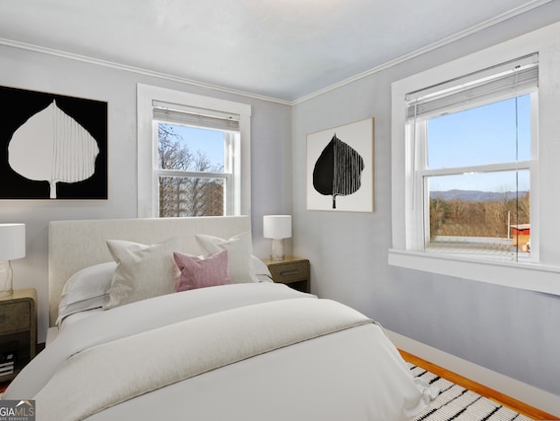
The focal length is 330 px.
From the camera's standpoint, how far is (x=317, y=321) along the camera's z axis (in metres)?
1.59

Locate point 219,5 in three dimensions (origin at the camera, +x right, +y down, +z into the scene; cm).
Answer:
(-37, -125, 206)

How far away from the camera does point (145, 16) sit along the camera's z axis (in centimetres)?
219

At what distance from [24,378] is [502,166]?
292cm

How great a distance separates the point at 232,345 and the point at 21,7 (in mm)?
2425

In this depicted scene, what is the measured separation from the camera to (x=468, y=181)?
8.07 ft

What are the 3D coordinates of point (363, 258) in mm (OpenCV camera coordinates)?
(795, 458, 3151)

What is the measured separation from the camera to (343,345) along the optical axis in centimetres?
152

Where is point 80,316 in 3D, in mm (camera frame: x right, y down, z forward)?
(-1246, 664, 2115)

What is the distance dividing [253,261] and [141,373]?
1.74 meters

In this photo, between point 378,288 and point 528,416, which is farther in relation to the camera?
point 378,288

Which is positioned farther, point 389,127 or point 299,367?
point 389,127

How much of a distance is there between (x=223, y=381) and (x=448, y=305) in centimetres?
194

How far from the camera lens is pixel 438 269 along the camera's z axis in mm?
2532

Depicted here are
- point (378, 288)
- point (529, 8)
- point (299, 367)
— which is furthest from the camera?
point (378, 288)

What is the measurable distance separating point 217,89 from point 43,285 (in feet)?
7.72

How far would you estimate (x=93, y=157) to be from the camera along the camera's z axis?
2.87 m

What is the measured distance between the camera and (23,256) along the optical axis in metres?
2.36

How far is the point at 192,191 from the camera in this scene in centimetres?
342

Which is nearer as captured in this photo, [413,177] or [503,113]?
[503,113]

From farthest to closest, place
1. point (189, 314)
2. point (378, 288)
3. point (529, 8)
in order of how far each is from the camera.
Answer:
point (378, 288), point (529, 8), point (189, 314)

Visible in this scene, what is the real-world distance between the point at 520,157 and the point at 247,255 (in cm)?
203

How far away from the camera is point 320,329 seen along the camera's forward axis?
5.09 ft
